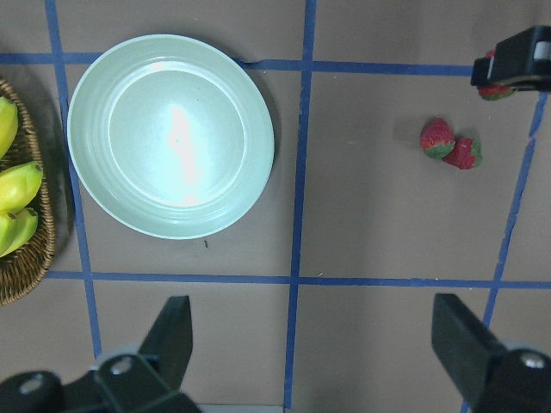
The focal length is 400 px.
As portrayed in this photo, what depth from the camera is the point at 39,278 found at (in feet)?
1.375

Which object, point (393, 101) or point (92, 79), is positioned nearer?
point (92, 79)

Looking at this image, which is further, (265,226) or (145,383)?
(265,226)

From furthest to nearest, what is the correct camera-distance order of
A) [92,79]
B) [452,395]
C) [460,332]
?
[452,395]
[92,79]
[460,332]

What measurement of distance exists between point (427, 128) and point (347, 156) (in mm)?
83

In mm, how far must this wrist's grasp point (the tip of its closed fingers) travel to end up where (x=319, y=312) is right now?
341

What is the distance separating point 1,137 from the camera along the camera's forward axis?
1.135ft

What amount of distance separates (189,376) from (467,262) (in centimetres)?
37.0

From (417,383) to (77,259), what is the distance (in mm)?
450

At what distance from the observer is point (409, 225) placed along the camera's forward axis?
17.66 inches

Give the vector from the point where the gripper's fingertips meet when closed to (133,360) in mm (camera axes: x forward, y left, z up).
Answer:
(-57, 49, -1)

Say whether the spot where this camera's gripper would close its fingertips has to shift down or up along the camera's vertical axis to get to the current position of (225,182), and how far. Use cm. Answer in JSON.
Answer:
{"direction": "up", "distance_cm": 6.2}

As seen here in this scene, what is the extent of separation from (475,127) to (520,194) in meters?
0.095

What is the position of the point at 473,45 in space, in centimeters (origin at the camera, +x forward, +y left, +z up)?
(38.5, -18.3, 15.4)

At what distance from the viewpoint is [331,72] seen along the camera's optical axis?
39.0 centimetres

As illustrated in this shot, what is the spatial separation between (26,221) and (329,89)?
0.319 metres

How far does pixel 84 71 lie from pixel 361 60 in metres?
0.266

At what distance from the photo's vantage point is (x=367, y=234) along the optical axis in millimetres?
451

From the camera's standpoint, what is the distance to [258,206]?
43.7 cm

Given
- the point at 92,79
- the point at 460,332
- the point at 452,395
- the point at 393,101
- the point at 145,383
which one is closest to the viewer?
the point at 145,383

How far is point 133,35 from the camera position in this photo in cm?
37.6

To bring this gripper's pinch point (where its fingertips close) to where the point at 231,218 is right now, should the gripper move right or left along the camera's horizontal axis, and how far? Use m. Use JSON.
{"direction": "left", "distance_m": 0.064}

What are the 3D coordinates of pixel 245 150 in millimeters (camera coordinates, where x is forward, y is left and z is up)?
(404, 37, 55)

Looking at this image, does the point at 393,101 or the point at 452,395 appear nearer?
the point at 393,101

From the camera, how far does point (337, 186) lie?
1.413 ft

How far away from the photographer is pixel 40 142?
0.408 m

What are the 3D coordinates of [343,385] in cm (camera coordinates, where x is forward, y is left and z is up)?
(52.5, -8.0, -23.5)
